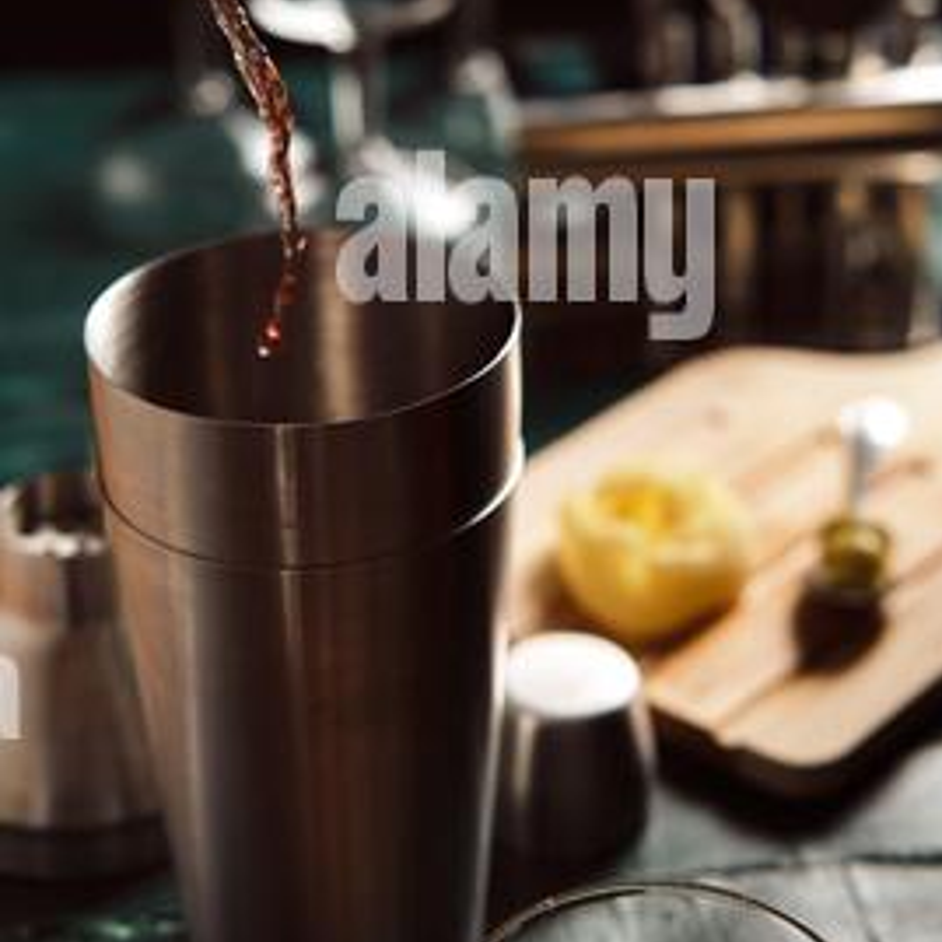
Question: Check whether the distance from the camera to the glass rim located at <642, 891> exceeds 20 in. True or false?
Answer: True.

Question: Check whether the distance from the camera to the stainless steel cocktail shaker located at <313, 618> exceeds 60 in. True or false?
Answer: False.

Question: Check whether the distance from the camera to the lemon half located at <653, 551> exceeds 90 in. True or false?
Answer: False.

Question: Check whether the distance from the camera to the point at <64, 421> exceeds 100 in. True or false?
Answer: False.

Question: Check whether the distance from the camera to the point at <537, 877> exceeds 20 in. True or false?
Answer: True.

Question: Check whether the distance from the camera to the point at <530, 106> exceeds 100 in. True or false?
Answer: False.

